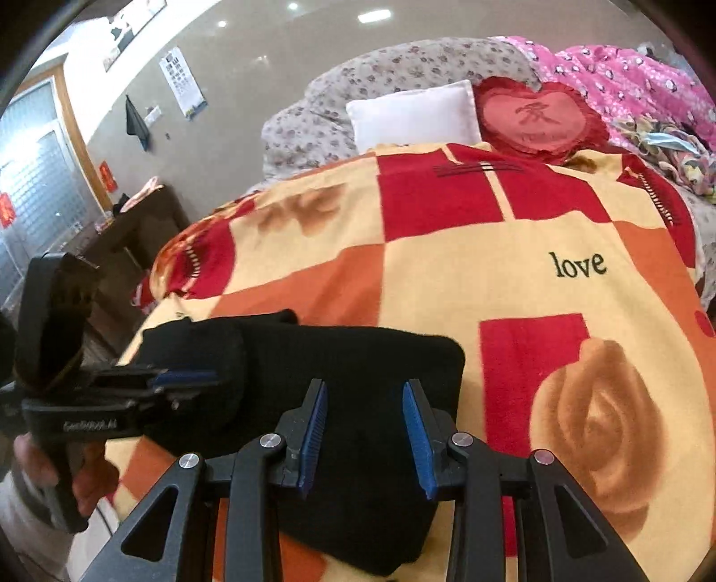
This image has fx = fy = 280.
So is pixel (581, 214) further from the camera than 4 inches, would you say? yes
Estimate depth: pixel (513, 374). Use inches. Round it. Don't use digits. six inches
Need to know the nearer one: pixel (317, 303) or pixel (227, 177). pixel (317, 303)
Give the depth of pixel (423, 237) relative to the camera. Use inches. Round it. Don't use digits. ten inches
I'd like the distance from the camera to pixel (361, 404). Use inches. Round it. Don't use digits. five inches
What's the camera depth reading for pixel (475, 153), in inches? Round it. Don't use digits. fifteen inches
